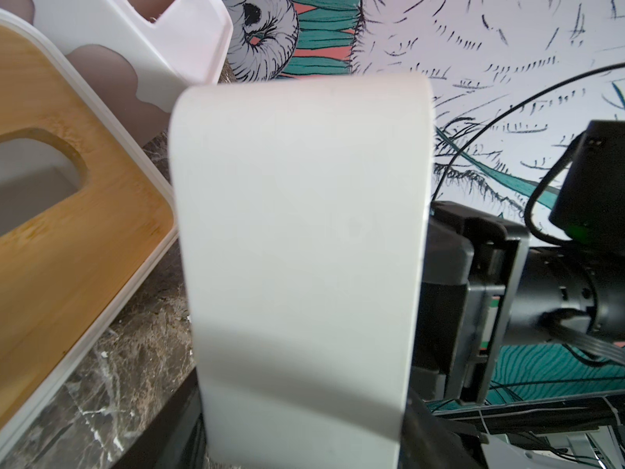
(1) What's the distance to pixel (x=97, y=396) from the camera position? (in centimeters)
Solution: 13.8 centimeters
(2) the depth at pixel (x=406, y=439)? (in centimeters)
Solution: 7.1 centimeters
(3) What's the range from the camera to pixel (x=576, y=207)? (in centimeters)
Solution: 15.0 centimeters
(4) For this image, determine the depth of pixel (x=29, y=240). (in centimeters)
Solution: 9.1 centimeters
(5) What's the spatial distance between pixel (x=585, y=251) and pixel (x=406, y=439)? (in centimeters)
Solution: 14.9 centimeters
(6) Which is the more faraway one, pixel (x=585, y=251) or pixel (x=356, y=83)?
Solution: Pixel (x=585, y=251)
